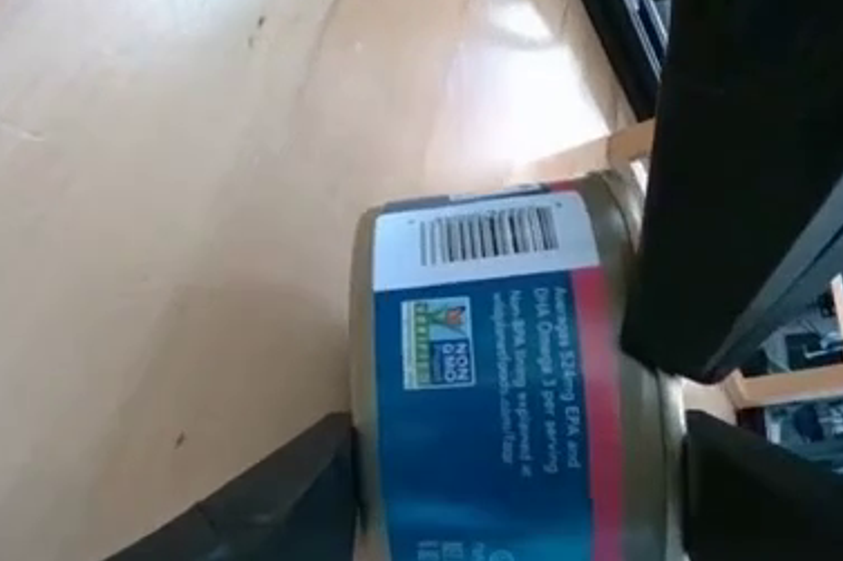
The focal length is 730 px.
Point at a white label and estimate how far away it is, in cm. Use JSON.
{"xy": [495, 238], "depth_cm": 10.5}
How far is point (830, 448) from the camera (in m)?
3.018
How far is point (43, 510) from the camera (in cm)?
9.3
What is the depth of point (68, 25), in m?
0.107
